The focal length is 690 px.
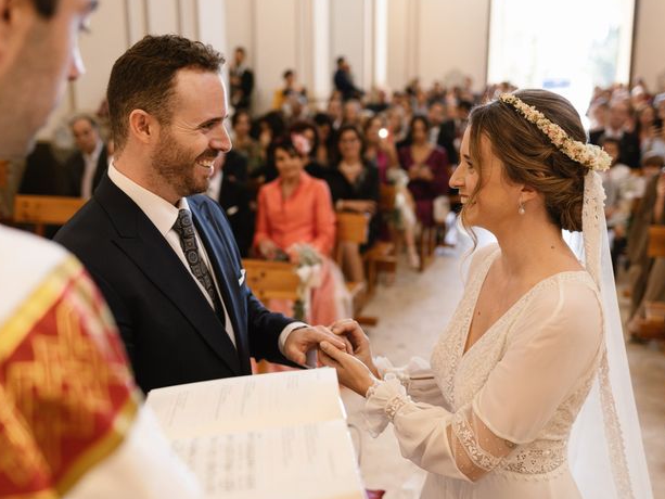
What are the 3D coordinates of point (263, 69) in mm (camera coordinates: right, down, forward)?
(-1447, -3742, 14273)

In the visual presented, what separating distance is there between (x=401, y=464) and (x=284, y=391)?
3092 millimetres

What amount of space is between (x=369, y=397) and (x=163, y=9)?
763 cm

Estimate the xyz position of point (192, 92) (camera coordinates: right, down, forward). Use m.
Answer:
(-0.38, -0.43, 1.87)

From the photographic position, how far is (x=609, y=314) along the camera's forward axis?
2.21 metres

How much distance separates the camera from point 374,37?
18791mm

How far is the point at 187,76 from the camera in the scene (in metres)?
1.86

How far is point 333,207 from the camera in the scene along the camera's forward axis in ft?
23.5

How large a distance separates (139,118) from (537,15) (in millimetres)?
22523

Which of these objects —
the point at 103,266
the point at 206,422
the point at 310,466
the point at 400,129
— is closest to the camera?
the point at 310,466

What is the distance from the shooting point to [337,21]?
1704 cm

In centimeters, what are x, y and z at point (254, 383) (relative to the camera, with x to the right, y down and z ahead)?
(-15, 25, 130)

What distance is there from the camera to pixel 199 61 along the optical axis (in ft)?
6.14

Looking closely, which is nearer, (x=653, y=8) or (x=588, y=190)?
(x=588, y=190)

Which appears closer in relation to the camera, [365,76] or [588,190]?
[588,190]

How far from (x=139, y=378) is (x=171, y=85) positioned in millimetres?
780

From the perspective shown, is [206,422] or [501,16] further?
[501,16]

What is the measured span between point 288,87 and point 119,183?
1205 cm

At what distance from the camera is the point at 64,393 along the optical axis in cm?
55

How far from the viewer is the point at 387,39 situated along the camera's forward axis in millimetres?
23192

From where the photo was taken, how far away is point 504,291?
6.59 feet

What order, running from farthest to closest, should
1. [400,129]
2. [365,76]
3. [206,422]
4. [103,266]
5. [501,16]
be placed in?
[501,16] > [365,76] > [400,129] > [103,266] > [206,422]

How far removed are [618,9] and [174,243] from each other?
22.0 metres
